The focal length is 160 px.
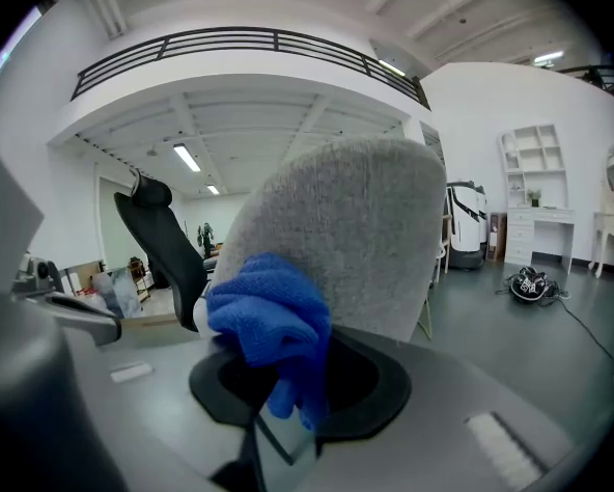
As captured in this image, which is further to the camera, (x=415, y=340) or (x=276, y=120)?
(x=276, y=120)

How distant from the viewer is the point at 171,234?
63.2 cm

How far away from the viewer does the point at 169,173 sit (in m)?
3.098

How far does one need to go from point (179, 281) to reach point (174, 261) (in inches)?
4.30

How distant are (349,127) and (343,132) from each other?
0.212m

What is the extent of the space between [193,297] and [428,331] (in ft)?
4.193

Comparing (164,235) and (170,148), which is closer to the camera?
(164,235)

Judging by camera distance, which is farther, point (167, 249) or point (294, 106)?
point (294, 106)

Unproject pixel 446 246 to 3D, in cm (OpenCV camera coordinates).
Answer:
(161.0, 0.0, 146.5)

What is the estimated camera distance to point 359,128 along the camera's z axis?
2.669 metres

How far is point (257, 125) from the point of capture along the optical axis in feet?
7.425

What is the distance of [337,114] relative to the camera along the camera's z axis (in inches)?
87.42

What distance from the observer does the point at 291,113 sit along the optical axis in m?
2.095

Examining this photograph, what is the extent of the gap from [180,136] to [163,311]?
2.890m

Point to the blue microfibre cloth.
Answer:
[269, 317]

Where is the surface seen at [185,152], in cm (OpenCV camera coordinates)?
(-204.5, -159.9, 200.4)

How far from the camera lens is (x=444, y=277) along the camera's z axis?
4.493 feet

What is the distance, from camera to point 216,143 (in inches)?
98.98
